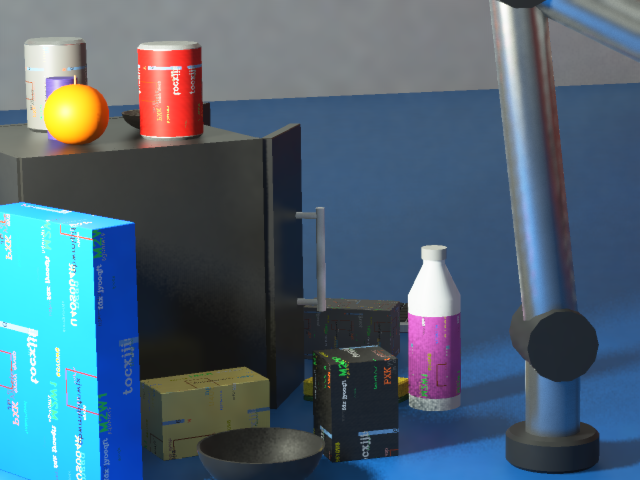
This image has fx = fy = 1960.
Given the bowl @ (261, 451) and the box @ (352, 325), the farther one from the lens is the box.
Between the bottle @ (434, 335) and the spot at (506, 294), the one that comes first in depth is the bottle @ (434, 335).
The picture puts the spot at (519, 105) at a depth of 6.7 feet.
